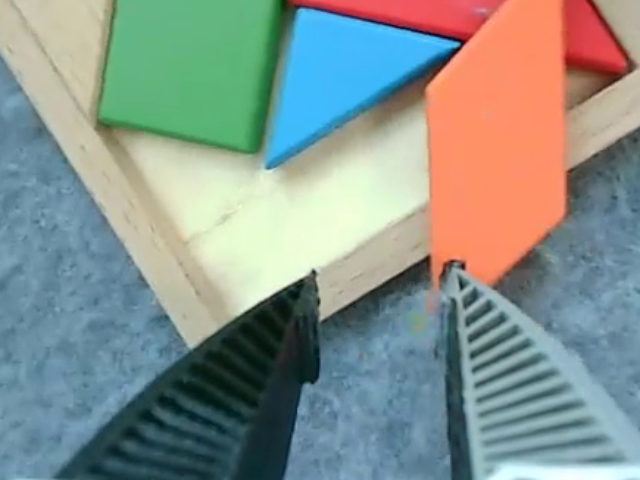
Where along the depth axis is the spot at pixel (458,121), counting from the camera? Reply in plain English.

The camera is separated from the spot at pixel (458,121) by 124 mm.

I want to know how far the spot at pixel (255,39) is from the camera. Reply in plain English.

The picture puts the spot at pixel (255,39) at a depth of 136 mm.

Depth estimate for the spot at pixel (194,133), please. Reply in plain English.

The camera's distance to the spot at pixel (194,133) comes out to 142 mm.

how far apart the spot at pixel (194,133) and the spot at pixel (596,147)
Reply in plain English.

The spot at pixel (194,133) and the spot at pixel (596,147) sit about 82 mm from each other.

